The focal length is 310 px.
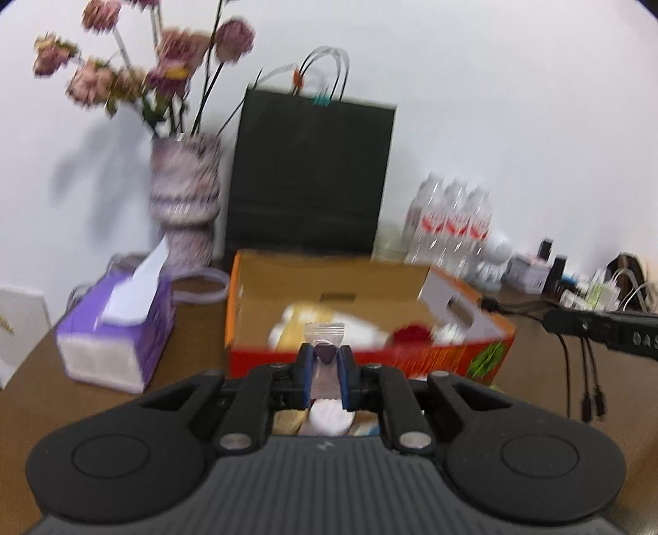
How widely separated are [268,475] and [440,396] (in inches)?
2.14

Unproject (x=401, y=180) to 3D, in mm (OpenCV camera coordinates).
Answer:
(161, -205, 624)

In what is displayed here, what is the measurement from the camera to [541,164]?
0.645m

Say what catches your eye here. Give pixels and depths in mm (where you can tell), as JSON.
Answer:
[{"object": "small clear zip bag", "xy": [324, 336]}, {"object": "yellow-white packet", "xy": [304, 321]}, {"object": "flower vase", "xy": [185, 198], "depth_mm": 455}, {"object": "black paper bag", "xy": [309, 177], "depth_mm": 490}, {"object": "open orange cardboard box", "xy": [452, 354], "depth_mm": 303}, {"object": "purple tissue box", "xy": [119, 329], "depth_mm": 232}]

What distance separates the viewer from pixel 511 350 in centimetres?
42.4

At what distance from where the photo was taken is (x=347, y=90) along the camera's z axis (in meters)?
0.534

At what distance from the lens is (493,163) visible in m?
0.631

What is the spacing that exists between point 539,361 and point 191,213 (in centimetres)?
62.6

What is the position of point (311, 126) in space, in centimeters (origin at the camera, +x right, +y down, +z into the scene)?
(-2.4, -24.8, 46.4)

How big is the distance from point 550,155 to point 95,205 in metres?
1.167

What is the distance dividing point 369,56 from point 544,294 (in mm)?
749

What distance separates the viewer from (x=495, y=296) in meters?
0.636

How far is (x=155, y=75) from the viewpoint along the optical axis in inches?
11.61

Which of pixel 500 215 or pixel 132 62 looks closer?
pixel 132 62

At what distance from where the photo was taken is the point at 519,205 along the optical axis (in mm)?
685

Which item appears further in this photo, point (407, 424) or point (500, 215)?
point (500, 215)

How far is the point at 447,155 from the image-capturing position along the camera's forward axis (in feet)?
2.010

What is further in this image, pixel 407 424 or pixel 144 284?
pixel 144 284
